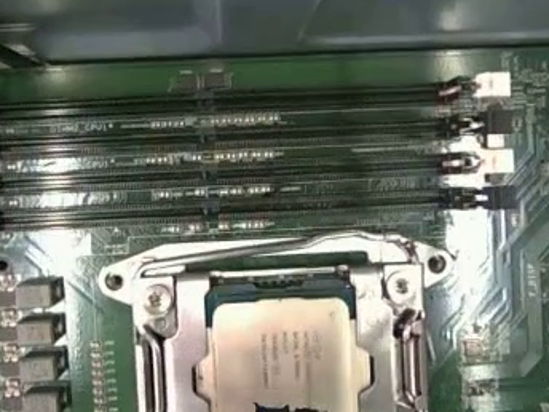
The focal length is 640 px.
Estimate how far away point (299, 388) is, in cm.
18.0
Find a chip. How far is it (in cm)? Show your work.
Position in the image: (284, 352)
Opposite edges: (198, 380), (368, 368)
Span in the image = sqrt((368 - 198)**2 + (380 - 368)**2) = 170 px
Actual span ~ 4.9 cm
Distance from the camera = focal length * actual span / span in the image = 640 * 4.9 / 170 = 18.4 cm
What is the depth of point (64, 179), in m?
0.18
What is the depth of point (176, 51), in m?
0.18
